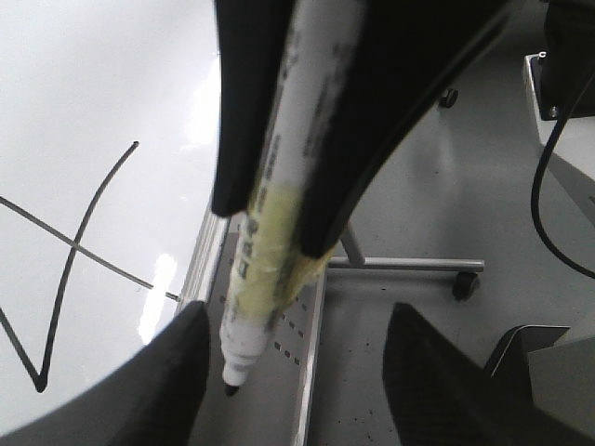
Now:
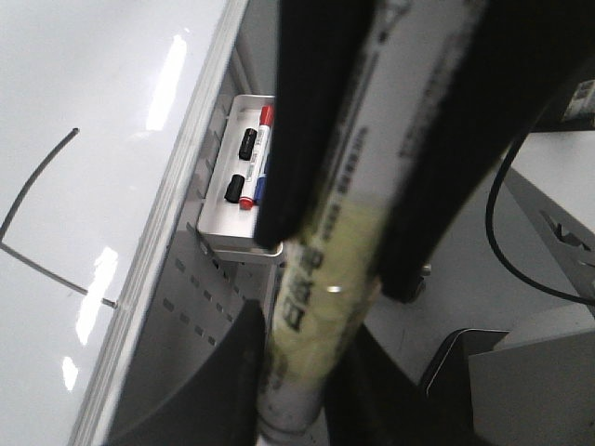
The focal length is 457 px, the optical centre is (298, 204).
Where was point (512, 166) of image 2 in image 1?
[555, 152]
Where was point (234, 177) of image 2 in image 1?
hidden
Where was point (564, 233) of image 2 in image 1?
out of view
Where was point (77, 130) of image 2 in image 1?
[137, 143]
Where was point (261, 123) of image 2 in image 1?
hidden
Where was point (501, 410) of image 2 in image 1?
[563, 405]
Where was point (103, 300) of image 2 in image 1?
[167, 294]
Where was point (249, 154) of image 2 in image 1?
hidden
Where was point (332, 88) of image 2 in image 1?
moved
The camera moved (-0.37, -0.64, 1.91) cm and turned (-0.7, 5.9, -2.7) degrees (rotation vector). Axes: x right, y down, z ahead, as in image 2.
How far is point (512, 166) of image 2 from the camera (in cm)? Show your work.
In image 1: (555, 152)
Lens distortion: small
Corrected for the turn = (555, 152) rotated by (0.7, -5.9, 2.7) degrees = (499, 160)
Parallax in x = 499 − 512 = -13 px
Pixels from centre = 499 − 298 = 201 px
Depth = (focal length × move right − pixels from centre × move ahead) / parallax = (457 × (-0.37) − 201 × 1.91) / (-13) = (-169.09 − 383.91) / (-13) = -553 / (-13) = 42.5 cm
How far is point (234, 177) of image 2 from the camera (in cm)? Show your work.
In image 1: hidden, so can't triangulate
Depth ≈ 52.4 cm
